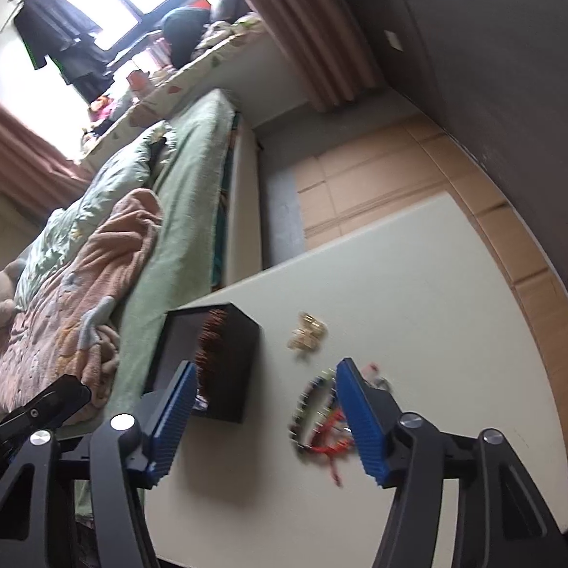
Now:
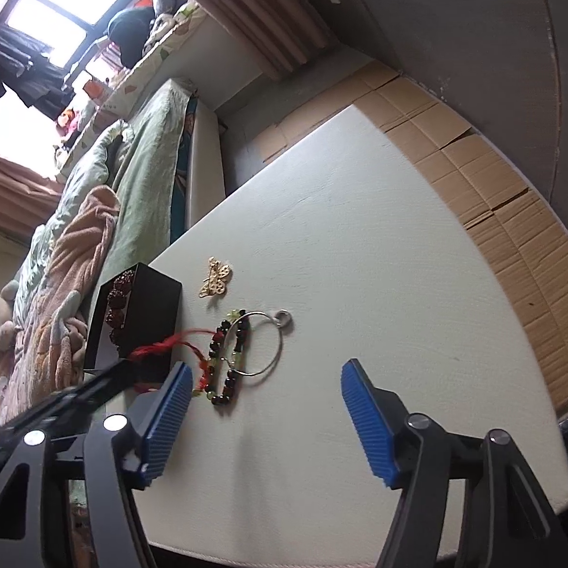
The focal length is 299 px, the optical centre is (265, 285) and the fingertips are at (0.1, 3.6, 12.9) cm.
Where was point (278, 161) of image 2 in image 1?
[371, 231]
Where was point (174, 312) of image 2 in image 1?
[251, 354]
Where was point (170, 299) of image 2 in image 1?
[249, 341]
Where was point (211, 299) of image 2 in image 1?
[301, 351]
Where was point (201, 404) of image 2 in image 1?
[282, 449]
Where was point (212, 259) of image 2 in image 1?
[305, 313]
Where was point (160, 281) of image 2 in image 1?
[244, 322]
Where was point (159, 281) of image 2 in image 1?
[244, 323]
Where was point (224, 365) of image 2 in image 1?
[314, 418]
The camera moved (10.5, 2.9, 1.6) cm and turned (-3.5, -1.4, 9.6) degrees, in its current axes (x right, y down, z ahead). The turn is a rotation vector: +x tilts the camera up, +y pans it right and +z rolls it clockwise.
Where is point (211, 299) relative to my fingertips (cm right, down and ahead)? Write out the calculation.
In image 1: (301, 351)
Lens distortion: small
Without the rotation = (301, 351) rotated by (3.5, 1.4, -9.6) degrees = (317, 325)
Disparity in x = 317 - 211 = 106 px
Pixels from centre = 317 - 265 = 52 px
Depth = (focal length * move right - pixels from centre * move ahead) / disparity = (299 * 10.5 - 52 * 1.6) / 106 = (3139.5 - 83.2) / 106 = 3056.3 / 106 = 28.8 cm
Right of the camera = (x - centre x) * depth / focal length = (211 - 265) * 28.8 / 299 = -5.2 cm
Down from the camera = (y - centre y) * depth / focal length = (299 - 285) * 28.8 / 299 = 1.3 cm
From the fingertips = (right, down, depth) - fingertips = (-5.2, 1.3, 28.8) - (0.1, 3.6, 12.9) = (-5.3, -2.3, 15.9) cm
If I closed now, would that point be between the fingertips? no
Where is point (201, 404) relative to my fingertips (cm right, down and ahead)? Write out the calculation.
In image 1: (282, 449)
Lens distortion: too large to triangulate
Estimated depth ≈ 24.3 cm
Right of the camera ≈ -5.6 cm
Down from the camera ≈ 10.4 cm
From the fingertips = (right, down, depth) - fingertips = (-5.6, 10.4, 24.3) - (0.1, 3.6, 12.9) = (-5.7, 6.8, 11.4) cm
If I closed now, would that point be between the fingertips? no
